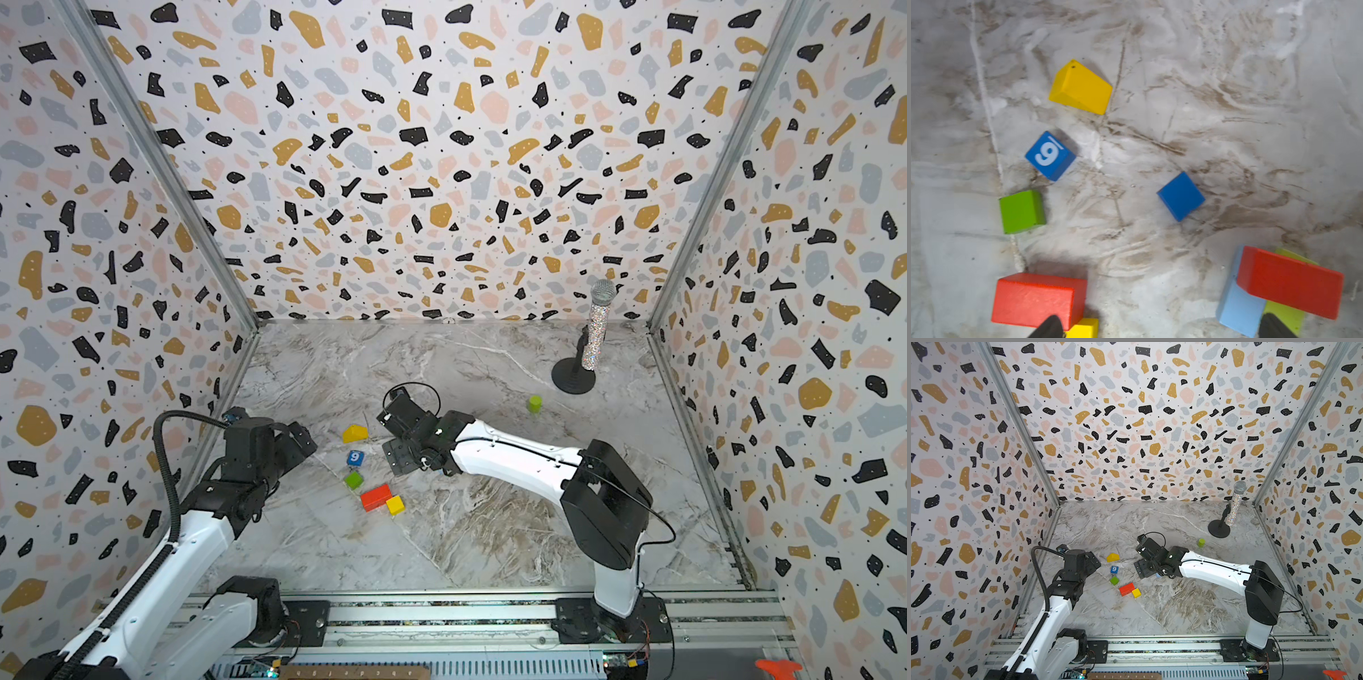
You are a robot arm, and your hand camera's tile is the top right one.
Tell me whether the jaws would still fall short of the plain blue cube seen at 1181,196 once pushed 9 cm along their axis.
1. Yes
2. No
1. Yes
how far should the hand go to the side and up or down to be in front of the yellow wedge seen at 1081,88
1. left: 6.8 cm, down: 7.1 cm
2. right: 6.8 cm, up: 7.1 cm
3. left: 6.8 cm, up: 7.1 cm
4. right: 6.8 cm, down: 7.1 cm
3. left: 6.8 cm, up: 7.1 cm
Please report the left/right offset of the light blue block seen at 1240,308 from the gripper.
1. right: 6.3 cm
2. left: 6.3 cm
1. right: 6.3 cm
